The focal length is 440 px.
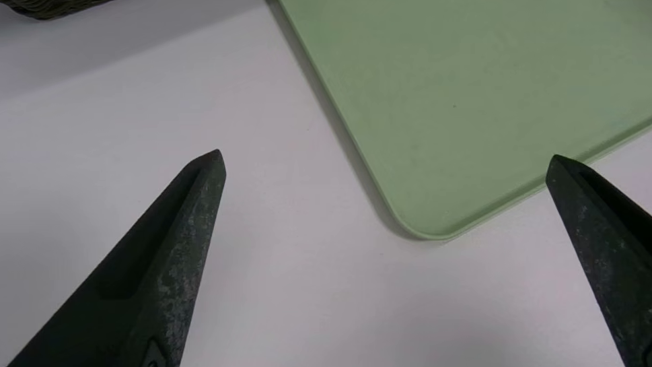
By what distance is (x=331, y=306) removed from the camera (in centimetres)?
29.2

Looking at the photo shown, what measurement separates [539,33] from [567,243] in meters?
0.177

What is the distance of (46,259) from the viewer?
11.26 inches

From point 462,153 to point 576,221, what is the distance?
225 millimetres

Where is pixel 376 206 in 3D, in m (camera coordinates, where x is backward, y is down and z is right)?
(-0.311, 0.016, 0.037)

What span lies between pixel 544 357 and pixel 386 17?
0.281m

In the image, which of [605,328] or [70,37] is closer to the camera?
[605,328]

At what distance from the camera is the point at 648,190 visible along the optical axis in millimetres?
330

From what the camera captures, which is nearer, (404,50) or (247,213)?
(247,213)

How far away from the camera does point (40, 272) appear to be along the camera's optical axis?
28.4 cm

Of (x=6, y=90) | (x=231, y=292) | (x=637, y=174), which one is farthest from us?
(x=637, y=174)

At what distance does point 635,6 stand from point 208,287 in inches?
16.91

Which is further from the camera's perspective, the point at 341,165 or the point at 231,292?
the point at 341,165

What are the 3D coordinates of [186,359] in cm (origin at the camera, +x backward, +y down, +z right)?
(-27.8, 11.1, -8.7)

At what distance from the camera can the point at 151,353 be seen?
0.254ft

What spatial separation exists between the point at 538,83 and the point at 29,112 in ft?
1.248

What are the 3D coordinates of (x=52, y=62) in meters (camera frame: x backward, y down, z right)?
(-0.318, -0.086, -0.194)

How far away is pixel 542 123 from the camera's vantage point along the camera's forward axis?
0.335m

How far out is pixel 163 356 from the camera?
3.25 inches

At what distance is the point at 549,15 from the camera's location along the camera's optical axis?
1.181 feet

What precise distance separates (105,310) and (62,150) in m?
0.274

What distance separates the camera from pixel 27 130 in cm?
30.5

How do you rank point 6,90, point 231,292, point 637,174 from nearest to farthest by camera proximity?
point 231,292 → point 6,90 → point 637,174
